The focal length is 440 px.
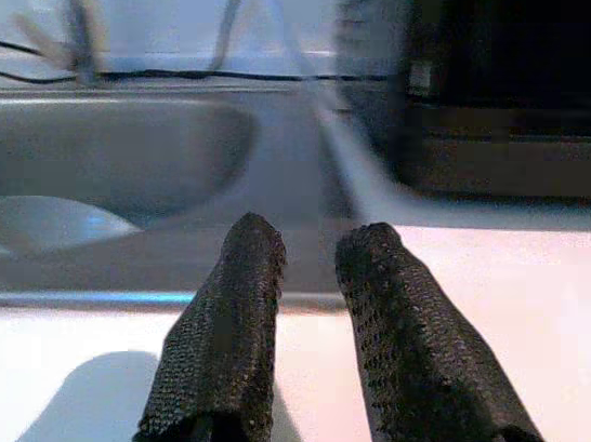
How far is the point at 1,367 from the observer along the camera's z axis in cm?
11.6

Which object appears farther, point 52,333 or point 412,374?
point 52,333

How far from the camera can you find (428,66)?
0.624ft

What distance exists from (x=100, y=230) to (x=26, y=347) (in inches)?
15.33

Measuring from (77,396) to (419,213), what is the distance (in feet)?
0.52

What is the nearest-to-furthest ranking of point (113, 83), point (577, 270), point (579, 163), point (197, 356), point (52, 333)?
point (197, 356) < point (52, 333) < point (577, 270) < point (579, 163) < point (113, 83)

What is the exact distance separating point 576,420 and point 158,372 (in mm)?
102

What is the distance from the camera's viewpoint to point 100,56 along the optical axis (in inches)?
21.15

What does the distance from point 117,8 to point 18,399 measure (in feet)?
1.80

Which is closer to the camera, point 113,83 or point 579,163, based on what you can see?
point 579,163

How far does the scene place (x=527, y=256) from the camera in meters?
0.18

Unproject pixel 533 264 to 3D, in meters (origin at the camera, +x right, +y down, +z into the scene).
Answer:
(0.093, 0.017, 0.172)

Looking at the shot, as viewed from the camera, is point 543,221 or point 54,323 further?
point 543,221

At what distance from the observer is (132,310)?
0.14 meters

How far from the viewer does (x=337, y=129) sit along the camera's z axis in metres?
0.35

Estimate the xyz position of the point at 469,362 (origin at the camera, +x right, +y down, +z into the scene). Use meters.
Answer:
(0.024, 0.020, 0.062)

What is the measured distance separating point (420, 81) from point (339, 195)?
0.07 m

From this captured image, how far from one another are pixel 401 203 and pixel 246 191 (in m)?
0.08

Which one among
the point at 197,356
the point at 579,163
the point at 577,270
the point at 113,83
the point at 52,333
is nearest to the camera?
the point at 197,356

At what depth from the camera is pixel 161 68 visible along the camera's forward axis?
0.56 metres

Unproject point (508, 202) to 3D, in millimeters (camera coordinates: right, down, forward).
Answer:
(106, -9, 219)

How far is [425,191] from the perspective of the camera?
22.9 cm

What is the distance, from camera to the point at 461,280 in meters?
0.16
